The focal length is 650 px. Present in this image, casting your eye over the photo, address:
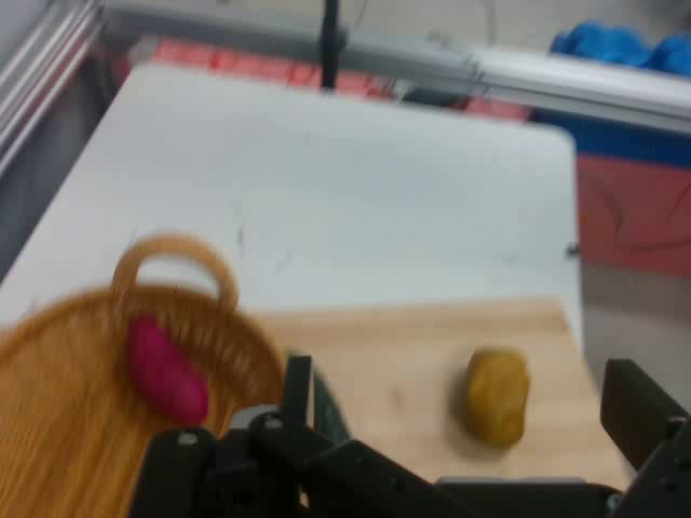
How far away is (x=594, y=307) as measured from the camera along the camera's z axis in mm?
1785

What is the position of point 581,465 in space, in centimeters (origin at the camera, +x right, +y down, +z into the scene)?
(20.2, 17.9, 56.7)

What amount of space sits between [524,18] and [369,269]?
2.228 metres

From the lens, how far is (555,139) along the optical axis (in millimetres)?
817

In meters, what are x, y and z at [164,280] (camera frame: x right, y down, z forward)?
(-0.183, 0.022, 0.659)

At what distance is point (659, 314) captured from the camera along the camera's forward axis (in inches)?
70.20

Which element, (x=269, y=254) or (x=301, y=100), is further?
(x=301, y=100)

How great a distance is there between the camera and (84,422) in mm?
556

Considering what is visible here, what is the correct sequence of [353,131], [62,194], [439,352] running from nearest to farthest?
[439,352], [62,194], [353,131]

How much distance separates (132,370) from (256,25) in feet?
1.839

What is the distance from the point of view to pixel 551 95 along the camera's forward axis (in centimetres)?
92.9

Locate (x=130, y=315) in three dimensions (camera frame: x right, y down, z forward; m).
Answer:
(-0.190, 0.051, 0.578)

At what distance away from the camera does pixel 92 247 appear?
2.214 feet

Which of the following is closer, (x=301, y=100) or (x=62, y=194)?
(x=62, y=194)

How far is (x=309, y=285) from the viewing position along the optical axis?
2.177ft

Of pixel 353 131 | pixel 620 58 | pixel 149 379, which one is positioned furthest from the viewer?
pixel 620 58

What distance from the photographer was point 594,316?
1.766 m

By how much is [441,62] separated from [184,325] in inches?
21.28

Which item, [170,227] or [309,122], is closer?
[170,227]

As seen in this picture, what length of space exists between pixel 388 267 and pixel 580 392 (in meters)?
0.220

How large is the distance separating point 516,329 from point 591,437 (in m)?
0.119

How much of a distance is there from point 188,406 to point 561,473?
0.320 meters

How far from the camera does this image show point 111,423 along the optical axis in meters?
0.559
